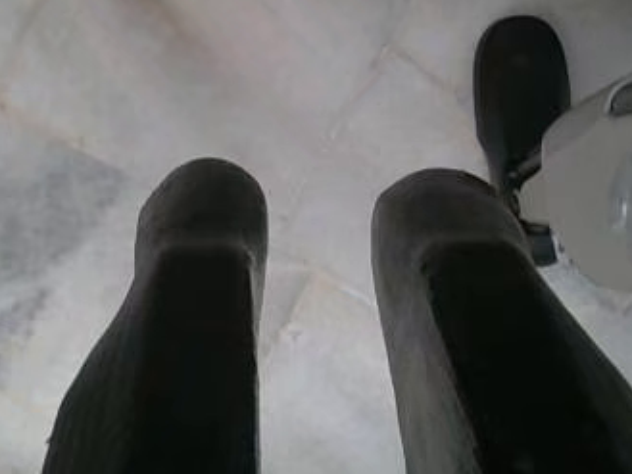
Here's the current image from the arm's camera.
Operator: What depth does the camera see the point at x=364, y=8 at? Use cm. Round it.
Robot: ~57 cm
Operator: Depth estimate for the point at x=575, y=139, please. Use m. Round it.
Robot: ~0.34 m
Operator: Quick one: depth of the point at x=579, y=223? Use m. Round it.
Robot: ~0.34 m
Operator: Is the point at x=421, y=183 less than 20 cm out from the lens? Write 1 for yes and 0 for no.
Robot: 1
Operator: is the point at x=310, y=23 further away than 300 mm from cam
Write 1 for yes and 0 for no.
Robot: 1
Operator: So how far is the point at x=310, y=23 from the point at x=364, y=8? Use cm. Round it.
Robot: ~4 cm
